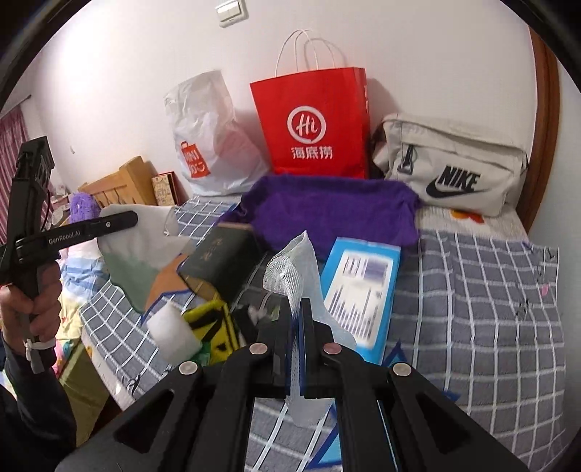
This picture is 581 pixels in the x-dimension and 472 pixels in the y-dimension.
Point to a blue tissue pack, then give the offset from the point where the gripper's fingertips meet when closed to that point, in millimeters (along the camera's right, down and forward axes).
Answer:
[360, 291], offset (69, 11, 103)

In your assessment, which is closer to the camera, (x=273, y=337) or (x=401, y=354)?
(x=273, y=337)

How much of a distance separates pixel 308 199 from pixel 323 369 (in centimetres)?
43.3

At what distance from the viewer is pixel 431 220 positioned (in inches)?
14.68

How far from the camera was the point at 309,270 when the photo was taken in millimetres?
139

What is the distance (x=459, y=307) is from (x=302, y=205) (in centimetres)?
35.5

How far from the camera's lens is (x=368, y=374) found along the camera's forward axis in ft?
0.207

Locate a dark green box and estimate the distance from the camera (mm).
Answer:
(222,257), 306 mm

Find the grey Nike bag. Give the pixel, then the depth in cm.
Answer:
[450, 167], 33.3 cm

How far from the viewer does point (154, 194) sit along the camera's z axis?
2.962ft

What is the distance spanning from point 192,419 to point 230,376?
0.020 metres

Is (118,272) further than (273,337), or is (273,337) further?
(118,272)

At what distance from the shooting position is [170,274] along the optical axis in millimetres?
387

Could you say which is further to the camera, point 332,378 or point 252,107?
point 252,107

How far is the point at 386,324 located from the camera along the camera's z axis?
20.3 cm

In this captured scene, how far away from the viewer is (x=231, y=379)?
0.199 feet

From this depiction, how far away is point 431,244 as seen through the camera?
1.065 feet

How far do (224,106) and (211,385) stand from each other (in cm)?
52.4

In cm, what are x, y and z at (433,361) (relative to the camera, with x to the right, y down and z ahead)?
(15.9, 13.1, 19.7)

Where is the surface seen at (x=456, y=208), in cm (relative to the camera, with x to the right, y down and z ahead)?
(34.1, -8.1, 37.7)
